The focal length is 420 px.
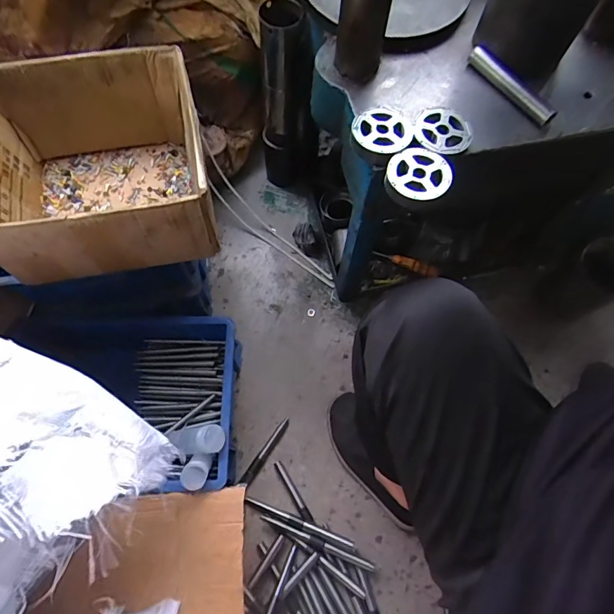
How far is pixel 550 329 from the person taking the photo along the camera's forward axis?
3.163 ft

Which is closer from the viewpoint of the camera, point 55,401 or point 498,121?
point 55,401

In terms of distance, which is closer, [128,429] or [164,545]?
[128,429]

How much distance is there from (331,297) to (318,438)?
1.030 ft

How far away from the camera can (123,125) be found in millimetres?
692

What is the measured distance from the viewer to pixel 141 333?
2.729ft

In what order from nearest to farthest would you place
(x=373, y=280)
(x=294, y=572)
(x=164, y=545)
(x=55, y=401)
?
1. (x=55, y=401)
2. (x=164, y=545)
3. (x=294, y=572)
4. (x=373, y=280)

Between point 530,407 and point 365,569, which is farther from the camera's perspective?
point 365,569

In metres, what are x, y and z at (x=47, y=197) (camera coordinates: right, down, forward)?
(-0.422, -0.179, 0.678)

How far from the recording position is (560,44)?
668 millimetres

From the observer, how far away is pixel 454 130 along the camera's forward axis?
0.54 meters

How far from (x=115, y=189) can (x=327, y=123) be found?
36.1cm

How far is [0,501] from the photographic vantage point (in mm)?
420

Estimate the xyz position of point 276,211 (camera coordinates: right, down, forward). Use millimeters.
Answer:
(-78, -243, 1059)

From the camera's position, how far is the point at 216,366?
0.82m

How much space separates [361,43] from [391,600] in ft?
2.95

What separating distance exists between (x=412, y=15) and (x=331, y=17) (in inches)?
4.74

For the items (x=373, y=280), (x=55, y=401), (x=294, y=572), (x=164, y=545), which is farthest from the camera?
(x=373, y=280)

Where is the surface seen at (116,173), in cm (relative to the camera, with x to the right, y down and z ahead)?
(-32.0, -22.3, 70.0)

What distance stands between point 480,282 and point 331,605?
736mm

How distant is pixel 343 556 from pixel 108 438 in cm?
48.1

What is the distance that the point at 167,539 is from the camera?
2.093 feet

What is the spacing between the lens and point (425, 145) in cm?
52.9
